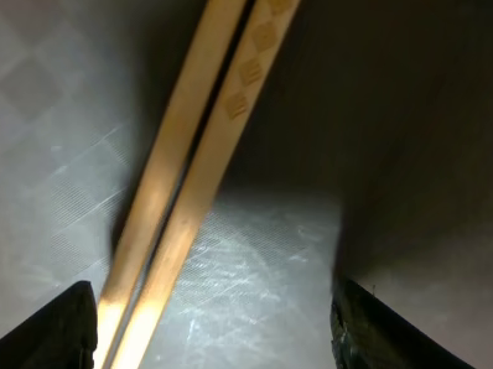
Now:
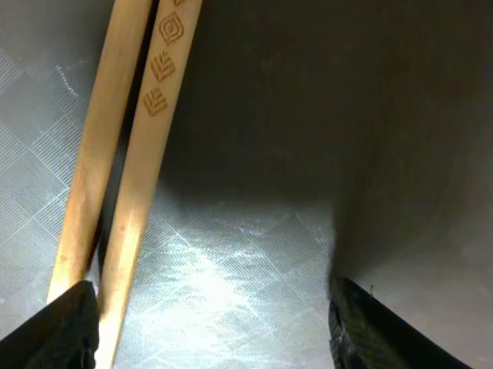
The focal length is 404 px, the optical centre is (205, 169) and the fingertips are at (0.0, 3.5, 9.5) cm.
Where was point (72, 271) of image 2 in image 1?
[133, 260]
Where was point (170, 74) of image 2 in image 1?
[256, 80]
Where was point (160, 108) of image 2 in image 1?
[240, 111]
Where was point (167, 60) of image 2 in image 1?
[256, 66]
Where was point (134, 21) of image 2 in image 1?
[225, 26]
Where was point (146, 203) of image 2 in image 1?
[206, 202]
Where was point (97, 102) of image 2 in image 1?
[179, 102]
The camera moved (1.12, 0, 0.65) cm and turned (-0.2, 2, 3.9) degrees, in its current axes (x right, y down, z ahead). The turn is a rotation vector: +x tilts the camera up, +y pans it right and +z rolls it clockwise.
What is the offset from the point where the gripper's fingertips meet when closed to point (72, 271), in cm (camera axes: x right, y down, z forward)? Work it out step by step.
Same point in image 1: (133, 260)
Lens distortion: small
Corrected for the turn = (133, 260) rotated by (0.2, -2, -3.9) degrees = (125, 264)
Parallax in x = 125 - 72 = 53 px
Pixels from centre = 125 - 205 = -80 px
Depth = (focal length * move right - pixels from centre * move ahead) / parallax = (404 * 1.12 - (-80) * 0.65) / 53 = (452.48 - (-52)) / 53 = 504.48 / 53 = 9.5 cm
Right of the camera = (x - centre x) * depth / focal length = (72 - 205) * 9.5 / 404 = -3.1 cm
Down from the camera = (y - centre y) * depth / focal length = (271 - 169) * 9.5 / 404 = 2.4 cm
From the fingertips = (right, down, depth) - fingertips = (-3.1, 2.4, 9.5) - (0.0, 3.5, 9.5) = (-3.1, -1.1, 0.0) cm
Between the fingers? maybe
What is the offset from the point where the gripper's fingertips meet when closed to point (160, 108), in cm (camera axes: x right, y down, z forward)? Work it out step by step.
Same point in image 1: (240, 111)
Lens distortion: small
Corrected for the turn = (240, 111) rotated by (0.2, -2, -3.9) degrees = (222, 108)
Parallax in x = 222 - 160 = 62 px
Pixels from centre = 222 - 205 = 17 px
Depth = (focal length * move right - pixels from centre * move ahead) / parallax = (404 * 1.12 - 17 * 0.65) / 62 = (452.48 - 11.05) / 62 = 441.43 / 62 = 7.1 cm
Right of the camera = (x - centre x) * depth / focal length = (160 - 205) * 7.1 / 404 = -0.8 cm
Down from the camera = (y - centre y) * depth / focal length = (108 - 169) * 7.1 / 404 = -1.1 cm
From the fingertips = (right, down, depth) - fingertips = (-0.8, -1.1, 7.1) - (0.0, 3.5, 9.5) = (-0.8, -4.6, -2.4) cm
Between the fingers? no
